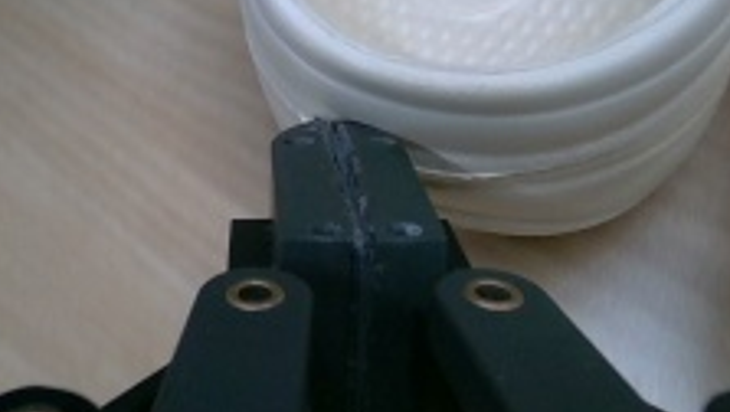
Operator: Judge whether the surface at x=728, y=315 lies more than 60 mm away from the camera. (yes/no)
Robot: yes
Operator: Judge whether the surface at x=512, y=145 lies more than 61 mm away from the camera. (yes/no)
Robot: yes
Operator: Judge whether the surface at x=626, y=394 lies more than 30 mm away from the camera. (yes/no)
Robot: yes
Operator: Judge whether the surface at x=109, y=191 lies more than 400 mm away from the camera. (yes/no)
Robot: no
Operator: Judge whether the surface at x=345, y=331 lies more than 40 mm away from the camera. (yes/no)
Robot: yes
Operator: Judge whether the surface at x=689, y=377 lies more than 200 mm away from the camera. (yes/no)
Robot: no
